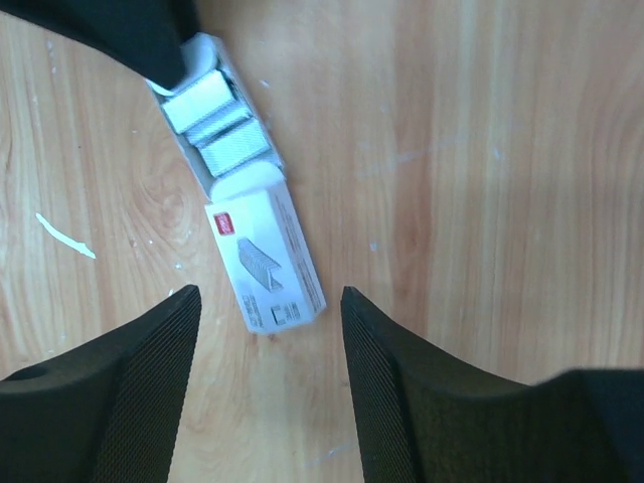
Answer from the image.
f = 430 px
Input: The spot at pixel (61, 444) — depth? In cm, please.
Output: The depth is 5.7 centimetres.
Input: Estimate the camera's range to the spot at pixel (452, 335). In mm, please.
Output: It's roughly 183 millimetres from the lens.
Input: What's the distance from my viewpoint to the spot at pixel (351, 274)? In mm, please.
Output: 181 millimetres or so.
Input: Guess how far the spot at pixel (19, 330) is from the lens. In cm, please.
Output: Estimated at 20.8 centimetres.
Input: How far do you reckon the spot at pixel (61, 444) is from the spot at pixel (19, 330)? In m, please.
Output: Somewhere around 0.192 metres.
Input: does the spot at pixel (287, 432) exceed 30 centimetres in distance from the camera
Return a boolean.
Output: false
